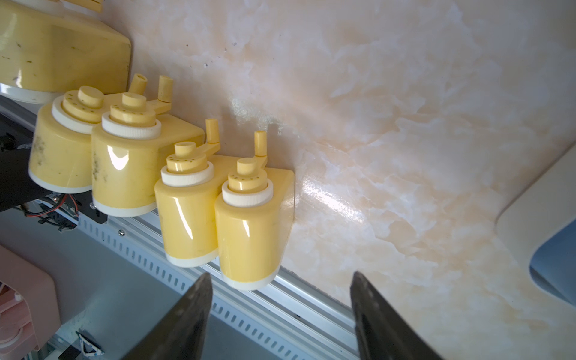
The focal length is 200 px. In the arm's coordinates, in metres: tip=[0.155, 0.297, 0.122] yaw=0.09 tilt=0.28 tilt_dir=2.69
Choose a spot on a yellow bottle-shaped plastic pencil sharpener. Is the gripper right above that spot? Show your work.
Yellow bottle-shaped plastic pencil sharpener: at (255, 201)
Spot straight below the gripper: (311, 192)
Error right in the picture ≈ -0.028 m
Error up in the picture ≈ 0.023 m (measured parallel to the ground, though from here the point appears below the landing spot)
Picture right, in the arm's axes = (cos(yaw), sin(yaw)) = (cos(0.09), sin(0.09)) = (0.996, 0.090)
Picture up, in the arm's axes = (-sin(yaw), cos(yaw)) = (-0.090, 0.996)
Move = error right · picture right + error up · picture up = -0.028 · (0.996, 0.090) + 0.023 · (-0.090, 0.996) = (-0.030, 0.020) m
Goal = tip + move = (0.155, 0.297) + (-0.030, 0.020) = (0.125, 0.317) m
Distance to move = √((-0.030)² + 0.020²) = 0.036 m
Lined up (within 0.02 m)? 0.036 ≥ 0.02, so no
